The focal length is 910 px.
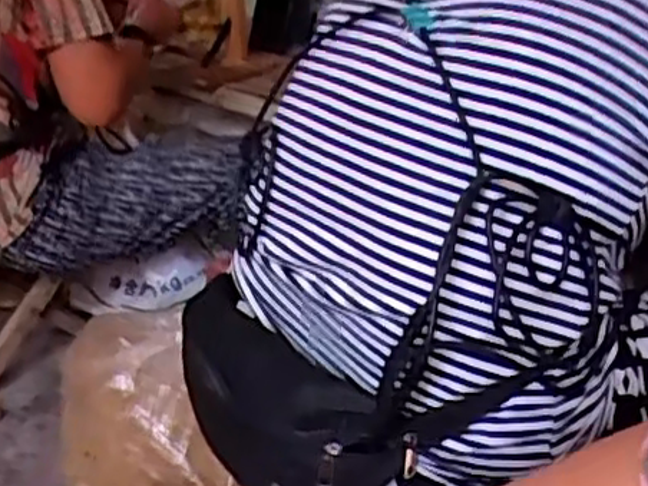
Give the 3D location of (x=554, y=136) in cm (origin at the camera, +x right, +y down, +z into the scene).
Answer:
(15.8, -7.3, 62.7)

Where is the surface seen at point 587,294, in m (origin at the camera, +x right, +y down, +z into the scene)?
(0.192, 0.038, 0.665)

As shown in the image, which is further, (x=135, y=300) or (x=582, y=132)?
(x=135, y=300)

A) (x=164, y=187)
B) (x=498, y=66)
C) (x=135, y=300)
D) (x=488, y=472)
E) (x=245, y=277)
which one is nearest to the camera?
(x=498, y=66)

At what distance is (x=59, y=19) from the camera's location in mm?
1052

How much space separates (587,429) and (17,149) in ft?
2.55

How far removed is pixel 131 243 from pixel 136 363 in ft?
0.99

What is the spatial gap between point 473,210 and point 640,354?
25.2 cm

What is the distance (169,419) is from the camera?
90.9 centimetres

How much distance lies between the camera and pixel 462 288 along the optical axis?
2.085ft

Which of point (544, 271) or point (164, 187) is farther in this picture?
point (164, 187)

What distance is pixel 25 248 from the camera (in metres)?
1.17

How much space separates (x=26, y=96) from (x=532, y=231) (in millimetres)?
728

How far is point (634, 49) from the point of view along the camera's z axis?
64.4 centimetres

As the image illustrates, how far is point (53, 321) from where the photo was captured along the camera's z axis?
139.1 centimetres

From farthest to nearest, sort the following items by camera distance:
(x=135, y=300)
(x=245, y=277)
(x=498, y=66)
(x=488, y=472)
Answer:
(x=135, y=300) → (x=245, y=277) → (x=488, y=472) → (x=498, y=66)

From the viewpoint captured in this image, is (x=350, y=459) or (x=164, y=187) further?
(x=164, y=187)

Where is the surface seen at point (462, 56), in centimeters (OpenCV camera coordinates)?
(9.6, -12.9, 63.4)

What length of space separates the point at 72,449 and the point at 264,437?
0.45m

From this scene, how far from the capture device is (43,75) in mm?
1100

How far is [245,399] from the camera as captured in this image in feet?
2.38

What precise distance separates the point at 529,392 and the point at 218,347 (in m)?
0.26

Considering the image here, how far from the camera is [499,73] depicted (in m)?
0.62
